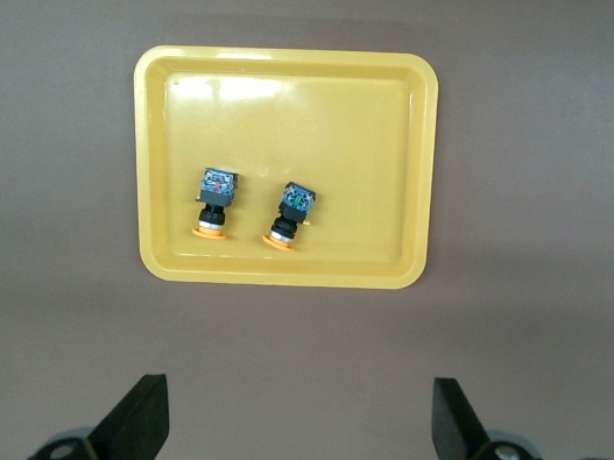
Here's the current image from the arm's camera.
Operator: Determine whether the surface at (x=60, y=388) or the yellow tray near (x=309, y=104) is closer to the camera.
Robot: The yellow tray near (x=309, y=104).
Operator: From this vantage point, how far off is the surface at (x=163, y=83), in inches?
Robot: 20.7 in.
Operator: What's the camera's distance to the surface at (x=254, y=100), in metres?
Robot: 0.525 m.
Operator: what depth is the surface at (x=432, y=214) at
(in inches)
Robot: 21.0 in.
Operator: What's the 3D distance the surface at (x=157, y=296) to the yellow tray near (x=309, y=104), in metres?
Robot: 0.302 m.
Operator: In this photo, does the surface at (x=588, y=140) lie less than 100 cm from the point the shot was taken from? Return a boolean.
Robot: True
